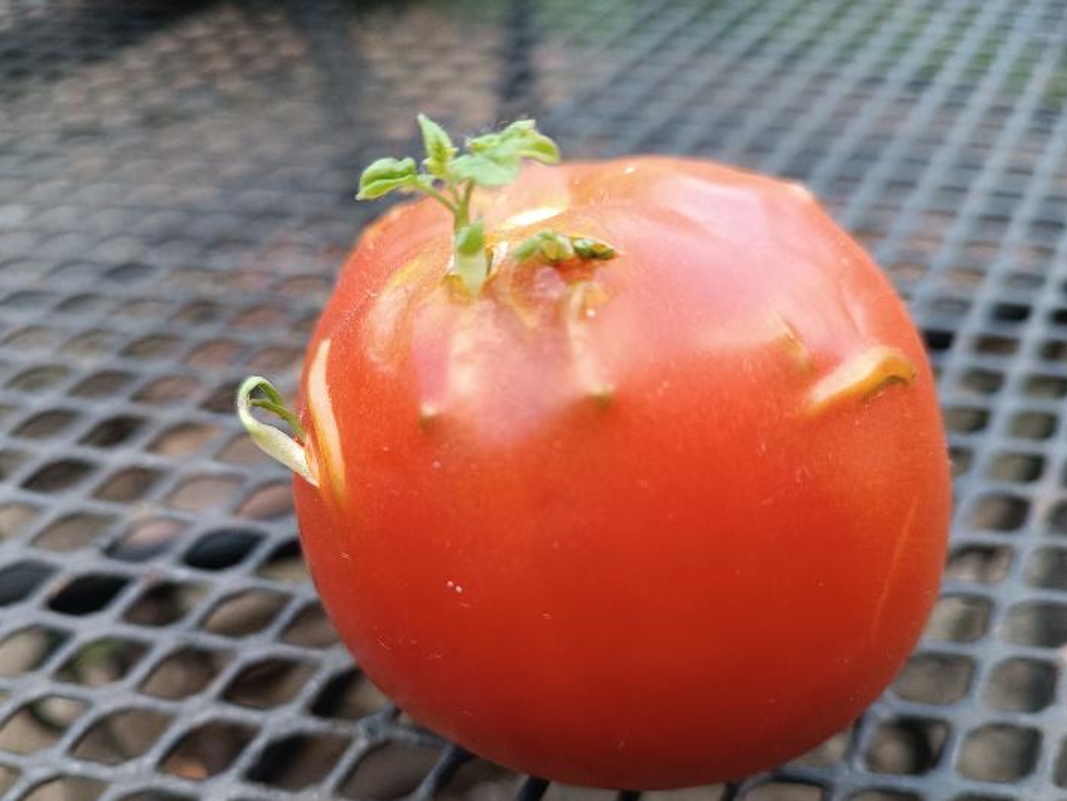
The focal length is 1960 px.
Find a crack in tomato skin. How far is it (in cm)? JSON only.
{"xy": [861, 378], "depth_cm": 21.5}
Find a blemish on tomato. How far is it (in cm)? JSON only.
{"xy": [326, 422], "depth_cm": 22.3}
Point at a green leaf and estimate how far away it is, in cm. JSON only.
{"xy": [517, 144], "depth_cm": 21.0}
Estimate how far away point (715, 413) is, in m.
0.209
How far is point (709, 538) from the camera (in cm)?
21.0
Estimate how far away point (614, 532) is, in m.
0.208
